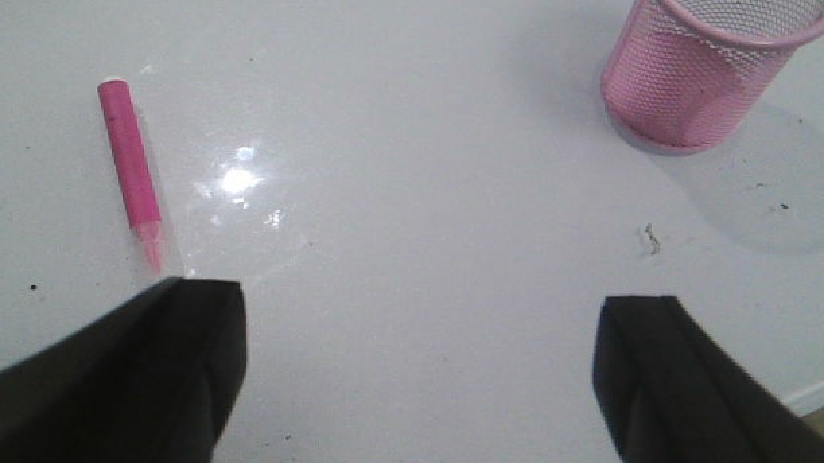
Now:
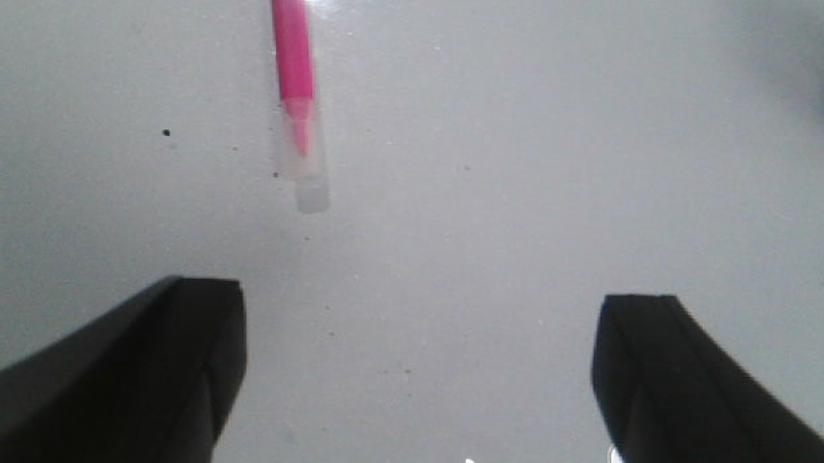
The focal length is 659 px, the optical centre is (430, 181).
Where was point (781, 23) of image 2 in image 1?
[549, 65]
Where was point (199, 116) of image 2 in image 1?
[62, 265]
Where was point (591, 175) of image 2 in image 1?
[424, 222]
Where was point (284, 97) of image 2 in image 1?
[133, 225]
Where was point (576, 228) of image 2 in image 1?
[421, 269]
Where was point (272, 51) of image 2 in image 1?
[122, 194]
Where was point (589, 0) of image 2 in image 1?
[389, 86]
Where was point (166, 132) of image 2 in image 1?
[33, 287]
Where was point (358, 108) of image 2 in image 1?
[207, 220]
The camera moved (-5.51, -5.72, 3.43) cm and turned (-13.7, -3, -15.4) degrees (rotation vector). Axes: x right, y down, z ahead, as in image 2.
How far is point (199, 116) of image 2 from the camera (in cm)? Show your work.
Same point in image 1: (62, 265)
Lens distortion: small
Corrected for the turn = (62, 265) rotated by (13.7, 3, 15.4) degrees = (113, 13)
Shift in y = 13 - 116 = -103 px
Pixels from centre = 13 - 181 = -168 px
Depth = (focal length × move down - pixels from centre × move ahead) / shift = (659 × (-5.72) - (-168) × 3.43) / (-103) = (-3769.48 - (-576.24)) / (-103) = -3193.24 / (-103) = 31.0 cm
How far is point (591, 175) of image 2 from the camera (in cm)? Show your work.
Same point in image 1: (424, 222)
Lens distortion: small
Corrected for the turn = (424, 222) rotated by (13.7, 3, 15.4) degrees = (469, 67)
Shift in x = 469 - 591 = -122 px
Pixels from centre = 469 - 430 = 39 px
Depth = (focal length × move right - pixels from centre × move ahead) / shift = (659 × (-5.51) - 39 × 3.43) / (-122) = (-3631.09 - 133.77) / (-122) = -3764.86 / (-122) = 30.9 cm
